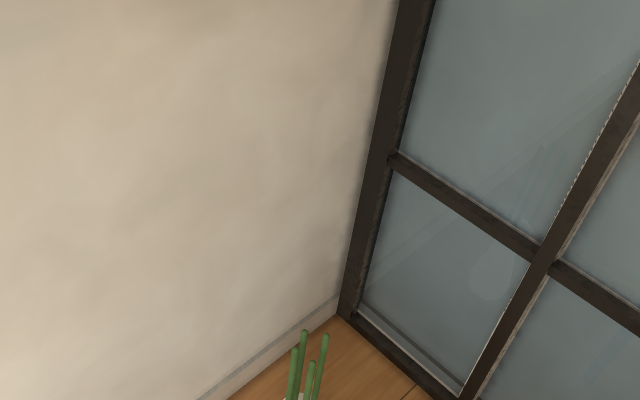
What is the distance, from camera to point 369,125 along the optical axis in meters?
2.00

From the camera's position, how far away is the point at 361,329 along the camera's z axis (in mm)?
2623

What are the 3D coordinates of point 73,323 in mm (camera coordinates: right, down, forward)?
(-614, 308, 1466)

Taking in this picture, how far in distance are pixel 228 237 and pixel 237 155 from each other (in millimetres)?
303

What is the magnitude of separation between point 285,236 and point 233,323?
37.5 centimetres

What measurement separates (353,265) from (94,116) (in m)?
1.47

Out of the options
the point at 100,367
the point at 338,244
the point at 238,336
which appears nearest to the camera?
the point at 100,367

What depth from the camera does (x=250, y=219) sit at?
1.79 metres

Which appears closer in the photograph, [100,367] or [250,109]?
[250,109]

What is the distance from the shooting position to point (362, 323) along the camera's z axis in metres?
2.63

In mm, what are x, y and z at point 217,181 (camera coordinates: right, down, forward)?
(-273, -49, 1565)

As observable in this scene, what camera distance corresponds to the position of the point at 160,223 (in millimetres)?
1493

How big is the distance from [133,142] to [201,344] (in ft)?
3.13

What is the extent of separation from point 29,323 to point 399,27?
1.25 meters

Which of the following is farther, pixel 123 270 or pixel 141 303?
pixel 141 303

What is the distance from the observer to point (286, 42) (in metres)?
1.45

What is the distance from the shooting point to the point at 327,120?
5.866ft

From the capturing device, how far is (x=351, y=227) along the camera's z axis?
92.86 inches

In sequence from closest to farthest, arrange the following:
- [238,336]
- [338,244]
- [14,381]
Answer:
[14,381], [238,336], [338,244]

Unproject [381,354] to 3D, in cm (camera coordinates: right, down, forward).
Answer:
(27.0, 67.9, 258.5)

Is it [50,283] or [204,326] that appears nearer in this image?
[50,283]

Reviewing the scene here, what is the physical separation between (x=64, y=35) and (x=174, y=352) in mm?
1174

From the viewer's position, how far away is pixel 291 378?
1662 mm
